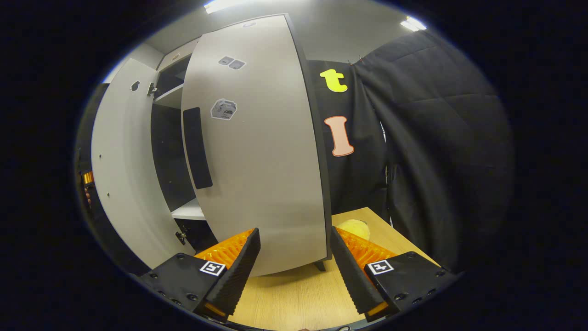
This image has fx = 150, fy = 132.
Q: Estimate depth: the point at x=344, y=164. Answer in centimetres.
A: 97.8 cm
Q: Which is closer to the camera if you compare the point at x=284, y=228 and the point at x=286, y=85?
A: The point at x=286, y=85
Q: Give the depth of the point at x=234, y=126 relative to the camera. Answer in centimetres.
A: 23.5 cm
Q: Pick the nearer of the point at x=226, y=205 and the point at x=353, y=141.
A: The point at x=226, y=205
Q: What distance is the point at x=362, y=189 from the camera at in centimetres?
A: 98.3 cm
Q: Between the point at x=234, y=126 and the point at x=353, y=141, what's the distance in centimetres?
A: 91.7 cm
